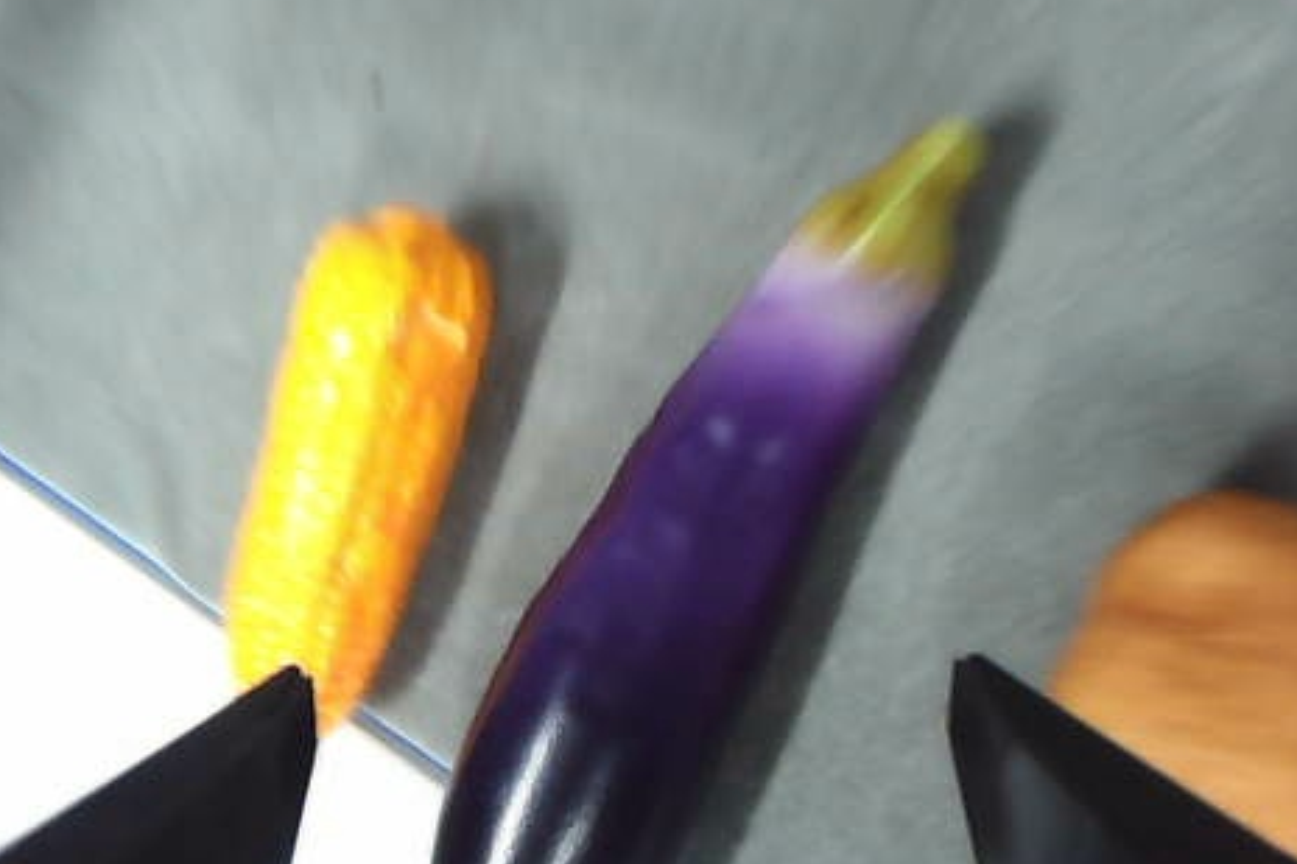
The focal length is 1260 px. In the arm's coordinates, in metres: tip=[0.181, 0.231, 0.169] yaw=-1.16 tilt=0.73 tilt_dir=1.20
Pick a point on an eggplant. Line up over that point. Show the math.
Eggplant: pixel (677, 569)
Where the gripper would land: (1039, 629)
Error right in the image ~ -0.060 m
Error up in the image ~ 0.011 m
Image right, in the arm's axes = (cos(yaw), sin(yaw)) = (cos(-1.16), sin(-1.16)) = (0.399, -0.917)
Image up, in the arm's axes = (-sin(yaw), cos(yaw)) = (0.917, 0.399)
Move = error right * image right + error up * image up = -0.060 * (0.399, -0.917) + 0.011 * (0.917, 0.399) = (-0.014, 0.059) m
New position = tip + move = (0.181, 0.231) + (-0.014, 0.059) = (0.167, 0.290) m
Distance to move = sqrt((-0.014)**2 + 0.059**2) = 0.061 m
Lined up before moving (within 0.02 m)? 0.061 >= 0.02, so no
